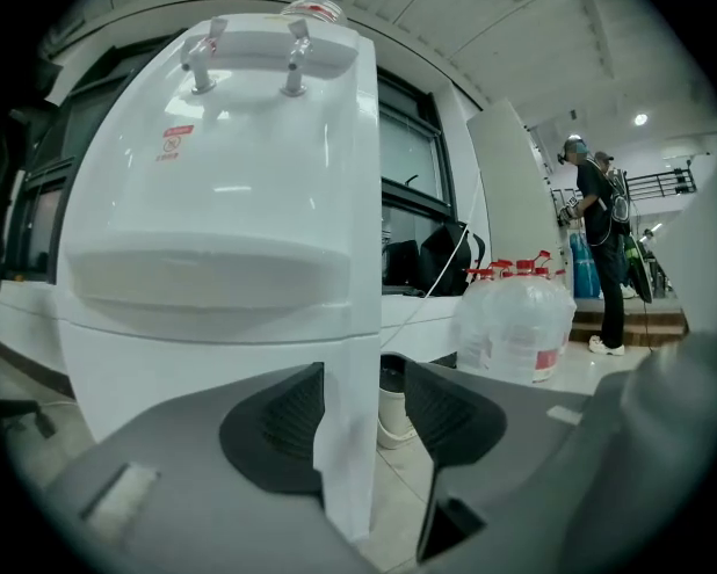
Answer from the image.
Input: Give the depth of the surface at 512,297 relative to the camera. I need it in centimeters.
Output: 45.9cm
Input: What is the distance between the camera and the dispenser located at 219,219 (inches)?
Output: 4.2in
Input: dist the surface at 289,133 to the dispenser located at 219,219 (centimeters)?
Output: 10.4cm
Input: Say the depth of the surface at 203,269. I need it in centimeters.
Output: 7.1cm
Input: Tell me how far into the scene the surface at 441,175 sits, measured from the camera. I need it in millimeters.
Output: 1224mm
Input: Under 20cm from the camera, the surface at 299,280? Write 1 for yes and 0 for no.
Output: 1
